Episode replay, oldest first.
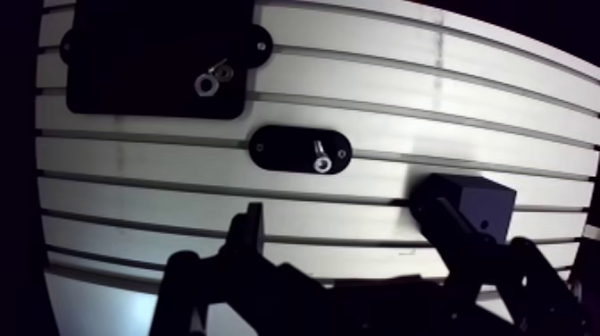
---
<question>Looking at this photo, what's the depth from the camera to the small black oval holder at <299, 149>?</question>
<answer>Approx. 34.0 cm</answer>
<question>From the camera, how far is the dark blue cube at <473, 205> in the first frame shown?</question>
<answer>Approx. 29.9 cm</answer>
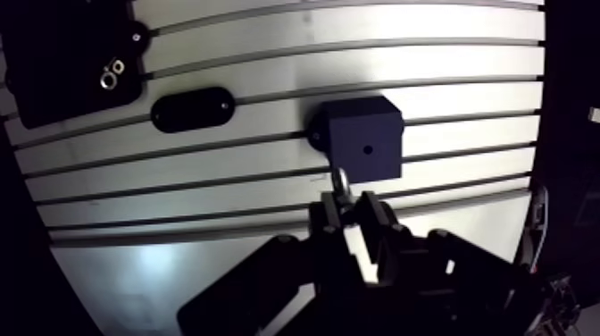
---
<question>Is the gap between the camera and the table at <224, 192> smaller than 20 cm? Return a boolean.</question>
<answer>False</answer>
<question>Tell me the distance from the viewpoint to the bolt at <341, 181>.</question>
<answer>Approx. 19.5 cm</answer>
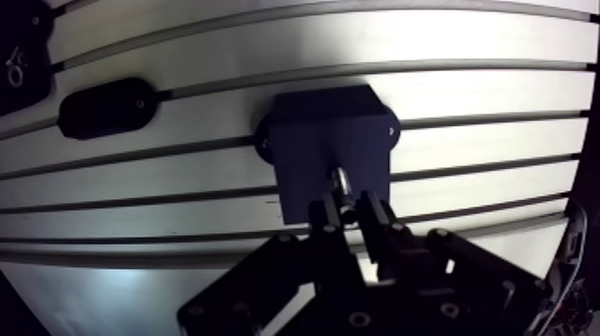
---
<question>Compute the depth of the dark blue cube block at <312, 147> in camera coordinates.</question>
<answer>Approx. 21.0 cm</answer>
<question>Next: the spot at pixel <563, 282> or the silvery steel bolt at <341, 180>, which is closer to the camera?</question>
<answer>The silvery steel bolt at <341, 180></answer>
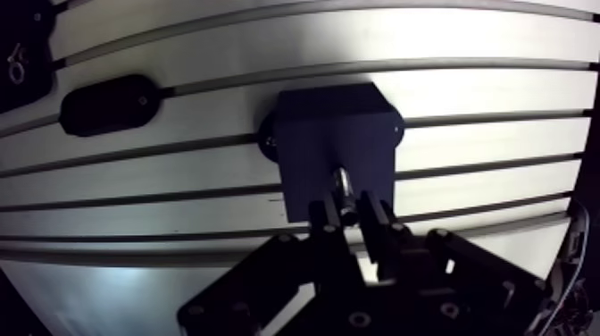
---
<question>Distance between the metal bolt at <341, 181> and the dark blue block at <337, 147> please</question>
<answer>Approx. 2.3 cm</answer>
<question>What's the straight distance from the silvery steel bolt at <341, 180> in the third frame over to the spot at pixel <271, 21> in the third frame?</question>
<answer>Approx. 13.2 cm</answer>
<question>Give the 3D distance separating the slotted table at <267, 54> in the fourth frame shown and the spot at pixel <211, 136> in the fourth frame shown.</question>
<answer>Approx. 8.4 cm</answer>
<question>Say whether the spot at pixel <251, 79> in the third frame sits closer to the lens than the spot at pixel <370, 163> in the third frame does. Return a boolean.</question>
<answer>False</answer>
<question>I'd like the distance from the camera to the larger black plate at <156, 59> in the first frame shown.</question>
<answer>Approx. 32.0 cm</answer>
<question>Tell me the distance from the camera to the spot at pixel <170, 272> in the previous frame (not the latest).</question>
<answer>Approx. 35.2 cm</answer>
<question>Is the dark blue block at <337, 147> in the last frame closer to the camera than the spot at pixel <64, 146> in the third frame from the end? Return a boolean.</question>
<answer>True</answer>
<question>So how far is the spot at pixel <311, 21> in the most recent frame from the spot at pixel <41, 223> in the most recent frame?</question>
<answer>Approx. 39.0 cm</answer>
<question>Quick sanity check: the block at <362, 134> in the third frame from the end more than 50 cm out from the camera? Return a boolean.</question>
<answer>False</answer>
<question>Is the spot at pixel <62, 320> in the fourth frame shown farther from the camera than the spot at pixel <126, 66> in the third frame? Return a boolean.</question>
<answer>True</answer>
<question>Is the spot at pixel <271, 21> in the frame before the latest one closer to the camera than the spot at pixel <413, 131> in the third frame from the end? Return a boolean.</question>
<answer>True</answer>
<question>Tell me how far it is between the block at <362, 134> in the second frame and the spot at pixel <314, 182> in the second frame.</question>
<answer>Approx. 12.1 cm</answer>
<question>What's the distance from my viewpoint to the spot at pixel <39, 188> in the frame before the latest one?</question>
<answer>Approx. 32.2 cm</answer>
